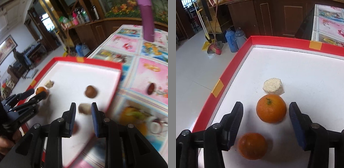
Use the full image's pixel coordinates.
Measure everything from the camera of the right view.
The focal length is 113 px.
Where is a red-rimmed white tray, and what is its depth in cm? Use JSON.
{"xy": [238, 68], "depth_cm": 19.7}
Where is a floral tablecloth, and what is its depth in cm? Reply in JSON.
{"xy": [340, 32], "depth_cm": 29.3}
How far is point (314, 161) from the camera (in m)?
0.04
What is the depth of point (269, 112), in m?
0.12
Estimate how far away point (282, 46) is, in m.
0.23
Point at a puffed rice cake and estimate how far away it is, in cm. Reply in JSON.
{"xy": [272, 86], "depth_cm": 14.9}
